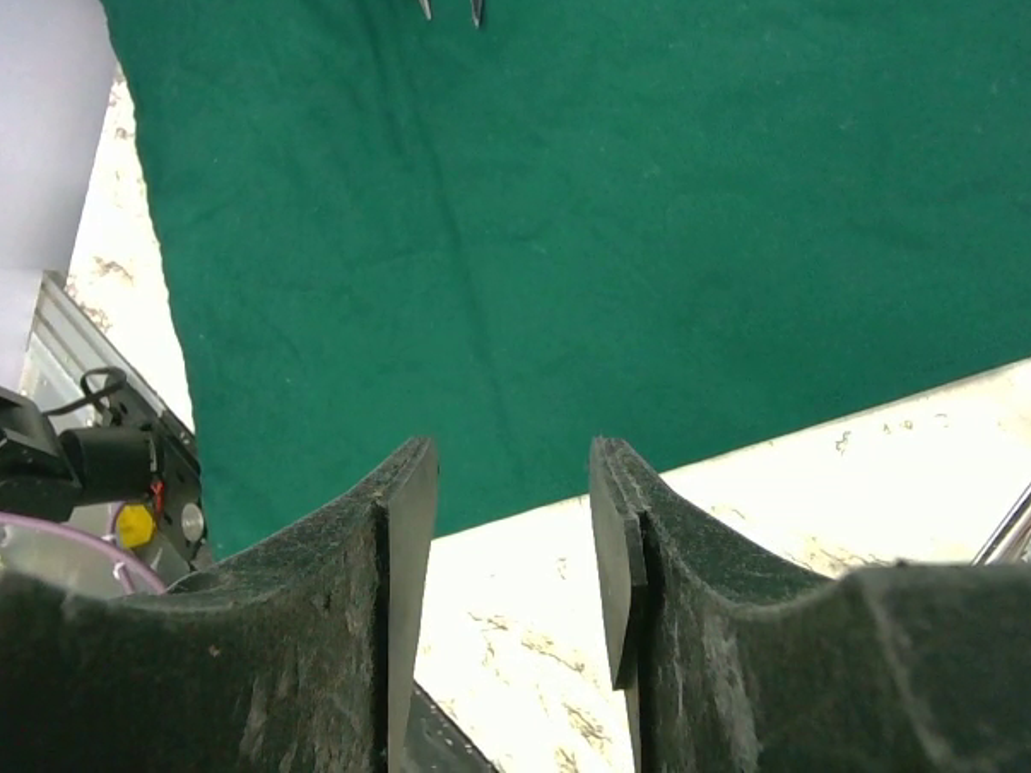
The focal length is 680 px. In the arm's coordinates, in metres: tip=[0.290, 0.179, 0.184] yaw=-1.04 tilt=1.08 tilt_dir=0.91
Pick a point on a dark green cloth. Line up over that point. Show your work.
Dark green cloth: pixel (698, 209)
Going straight down, the gripper lands at: (744, 430)
Offset right in the picture: about -0.016 m
Offset up in the picture: about 0.097 m
Picture right, in the arm's axes = (cos(yaw), sin(yaw)) = (cos(-1.04), sin(-1.04)) = (0.506, -0.862)
Picture up, in the arm's axes = (-sin(yaw), cos(yaw)) = (0.862, 0.506)
Move = offset right * picture right + offset up * picture up = -0.016 * (0.506, -0.862) + 0.097 * (0.862, 0.506) = (0.076, 0.063) m
Target = tip + move = (0.290, 0.179) + (0.076, 0.063) = (0.366, 0.242) m
Distance to move = sqrt(0.076^2 + 0.063^2) = 0.099 m
Lined up to begin with (within 0.02 m)? 0.099 >= 0.02, so no
